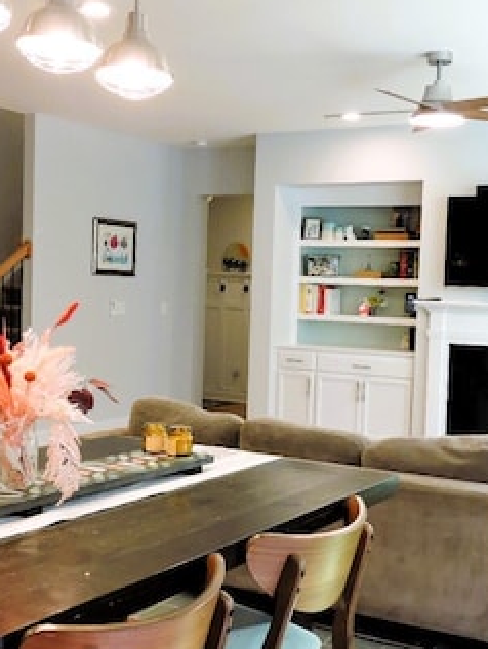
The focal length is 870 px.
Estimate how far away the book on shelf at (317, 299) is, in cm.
775.0
